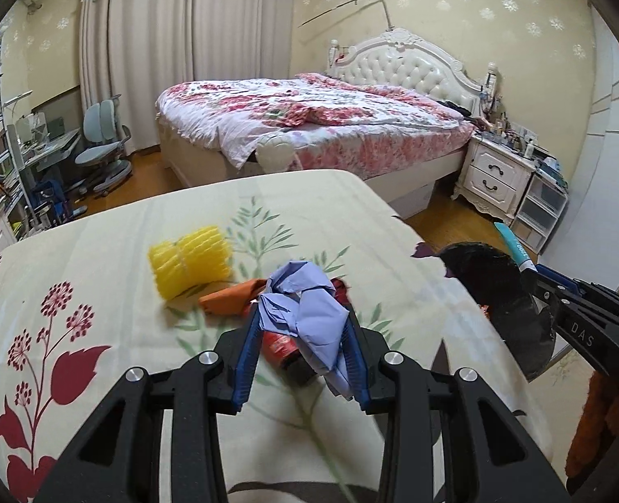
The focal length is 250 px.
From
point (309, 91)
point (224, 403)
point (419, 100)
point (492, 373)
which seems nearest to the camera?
point (224, 403)

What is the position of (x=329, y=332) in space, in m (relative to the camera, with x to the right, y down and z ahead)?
(0.008, 0.034, 0.102)

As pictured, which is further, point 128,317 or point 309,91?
point 309,91

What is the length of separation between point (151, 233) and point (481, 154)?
1909 mm

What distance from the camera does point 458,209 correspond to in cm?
162.9

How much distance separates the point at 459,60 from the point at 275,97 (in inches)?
68.12

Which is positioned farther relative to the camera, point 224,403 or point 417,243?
point 417,243

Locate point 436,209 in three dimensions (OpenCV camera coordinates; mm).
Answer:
(882, -289, 1588)

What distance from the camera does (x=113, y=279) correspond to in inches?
7.99

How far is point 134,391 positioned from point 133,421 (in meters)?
0.013

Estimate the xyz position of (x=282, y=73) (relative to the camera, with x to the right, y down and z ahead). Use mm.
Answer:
(-330, -2279, 2636)

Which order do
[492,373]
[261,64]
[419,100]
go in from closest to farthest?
1. [492,373]
2. [419,100]
3. [261,64]

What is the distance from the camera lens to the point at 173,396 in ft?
0.202

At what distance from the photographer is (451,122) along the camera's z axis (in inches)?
48.26

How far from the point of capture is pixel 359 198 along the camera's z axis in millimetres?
347

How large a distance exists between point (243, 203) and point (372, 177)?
28.08 inches

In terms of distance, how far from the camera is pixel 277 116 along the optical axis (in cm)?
63.3

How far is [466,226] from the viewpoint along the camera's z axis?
1.475 meters

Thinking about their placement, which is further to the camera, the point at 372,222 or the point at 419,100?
the point at 419,100

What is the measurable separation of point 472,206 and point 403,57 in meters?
1.508

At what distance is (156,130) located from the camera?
2.108m

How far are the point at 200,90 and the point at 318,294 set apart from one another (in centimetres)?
191.7

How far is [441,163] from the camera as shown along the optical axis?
4.255 feet
